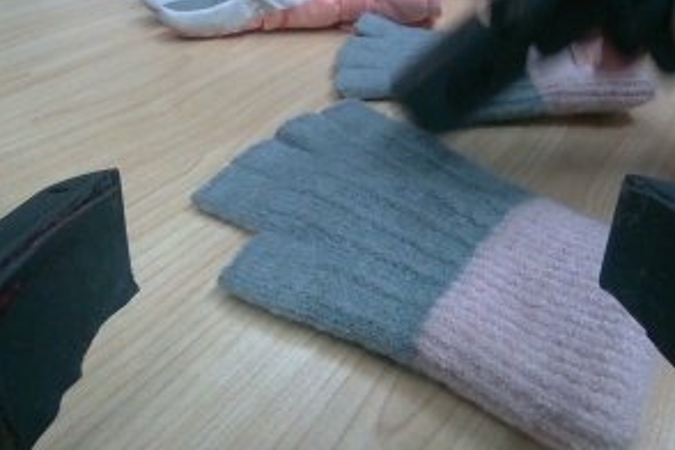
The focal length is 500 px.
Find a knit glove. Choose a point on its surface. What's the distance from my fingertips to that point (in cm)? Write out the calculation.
Where the fingertips would meet: pixel (361, 208), depth: about 11.4 cm
Knit glove: pixel (405, 253), depth: about 16.1 cm
Forward = object depth - fingertip depth = 16.1 - 11.4 = 4.7 cm
Right of the fingertips: about 1.8 cm
Down from the fingertips: about 1.8 cm
Straight-line distance = sqrt(forward^2 + right^2 + down^2) = sqrt(4.7^2 + 1.8^2 + 1.8^2) = 5.3 cm
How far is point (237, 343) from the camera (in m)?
0.148
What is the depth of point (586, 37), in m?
0.138
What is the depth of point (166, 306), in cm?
15.9
